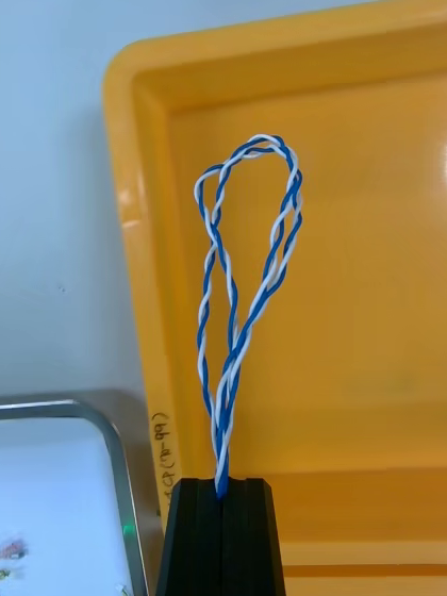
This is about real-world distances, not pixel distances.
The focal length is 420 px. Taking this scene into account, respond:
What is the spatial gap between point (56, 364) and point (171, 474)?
0.437ft

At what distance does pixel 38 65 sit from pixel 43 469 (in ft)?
0.993

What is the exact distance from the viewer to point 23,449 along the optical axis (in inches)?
13.12

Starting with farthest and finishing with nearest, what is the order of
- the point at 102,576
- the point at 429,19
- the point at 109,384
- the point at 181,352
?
the point at 102,576
the point at 109,384
the point at 181,352
the point at 429,19

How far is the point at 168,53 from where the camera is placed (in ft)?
0.691

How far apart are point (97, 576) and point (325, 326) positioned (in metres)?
0.275

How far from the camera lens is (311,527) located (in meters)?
0.264

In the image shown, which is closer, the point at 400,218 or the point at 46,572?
the point at 400,218

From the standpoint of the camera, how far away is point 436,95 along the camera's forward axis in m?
0.260

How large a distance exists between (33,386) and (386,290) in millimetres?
274

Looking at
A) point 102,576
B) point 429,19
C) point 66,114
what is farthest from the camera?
point 102,576

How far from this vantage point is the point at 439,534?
9.71 inches

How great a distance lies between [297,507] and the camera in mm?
282

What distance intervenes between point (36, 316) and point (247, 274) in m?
0.164

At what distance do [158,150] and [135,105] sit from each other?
44 millimetres

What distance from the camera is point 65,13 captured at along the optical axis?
278 mm

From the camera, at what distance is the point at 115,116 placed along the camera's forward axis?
0.220 metres

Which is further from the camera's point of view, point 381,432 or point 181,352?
point 381,432

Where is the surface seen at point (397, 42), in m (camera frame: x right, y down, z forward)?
(0.090, -0.133, 0.212)

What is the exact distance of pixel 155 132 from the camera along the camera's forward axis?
260 millimetres

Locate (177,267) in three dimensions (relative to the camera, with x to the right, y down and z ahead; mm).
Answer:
(-31, -20, 282)

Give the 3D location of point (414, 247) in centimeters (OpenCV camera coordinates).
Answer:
(12.7, -3.4, 27.7)

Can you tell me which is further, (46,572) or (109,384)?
(46,572)
